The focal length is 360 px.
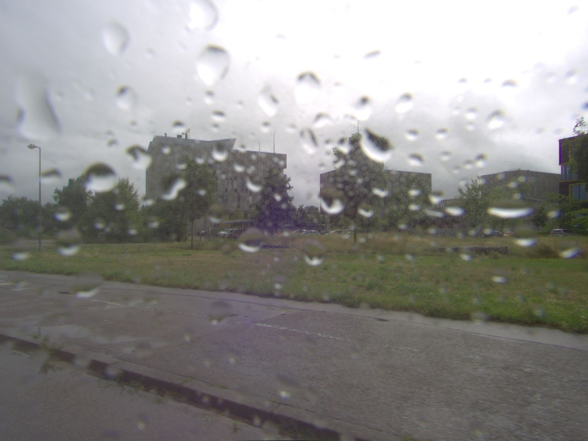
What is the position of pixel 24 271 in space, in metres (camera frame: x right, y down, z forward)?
(-8.91, 1.62, 11.56)

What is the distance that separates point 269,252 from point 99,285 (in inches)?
527

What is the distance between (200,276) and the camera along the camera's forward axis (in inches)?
376

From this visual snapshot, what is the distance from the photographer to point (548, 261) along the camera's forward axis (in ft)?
51.1

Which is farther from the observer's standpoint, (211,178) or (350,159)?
(211,178)

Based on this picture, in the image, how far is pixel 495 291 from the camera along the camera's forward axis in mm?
8204

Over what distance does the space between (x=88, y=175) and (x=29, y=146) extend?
7.76 meters

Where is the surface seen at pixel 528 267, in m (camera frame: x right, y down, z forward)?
(8.55, 1.67, 13.52)

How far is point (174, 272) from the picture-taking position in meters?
10.2

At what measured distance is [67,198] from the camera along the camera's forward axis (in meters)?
31.7

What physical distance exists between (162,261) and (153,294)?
7.28 m

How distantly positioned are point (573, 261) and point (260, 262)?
13081 mm

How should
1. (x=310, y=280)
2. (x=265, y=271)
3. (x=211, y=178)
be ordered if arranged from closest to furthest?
(x=310, y=280) → (x=265, y=271) → (x=211, y=178)

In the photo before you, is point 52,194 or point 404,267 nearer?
point 404,267

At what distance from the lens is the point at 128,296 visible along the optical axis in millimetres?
7369

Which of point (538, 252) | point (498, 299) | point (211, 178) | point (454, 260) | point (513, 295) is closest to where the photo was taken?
point (498, 299)

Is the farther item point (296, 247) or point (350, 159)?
point (296, 247)

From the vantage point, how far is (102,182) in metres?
48.6

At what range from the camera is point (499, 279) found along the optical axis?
9.63 meters

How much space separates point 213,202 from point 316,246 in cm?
918

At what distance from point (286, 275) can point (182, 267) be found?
3805 millimetres

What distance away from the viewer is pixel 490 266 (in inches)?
540

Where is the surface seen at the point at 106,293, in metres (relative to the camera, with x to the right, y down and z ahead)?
(-4.10, 1.54, 7.70)
